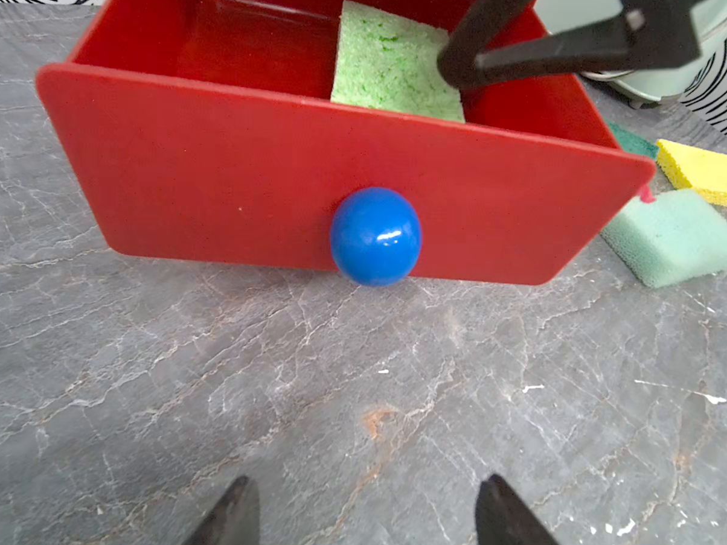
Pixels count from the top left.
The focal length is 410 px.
Query: How far must I translate sideways so my jaws align with the bright green sponge located at column 673, row 237?
[a] 246 millimeters right
[b] 246 millimeters left
Result: a
Query: What forward distance along the gripper's pointing direction separates the fingertips from the bright green sponge located at column 673, row 237?
[a] 150 millimeters
[b] 235 millimeters
Result: b
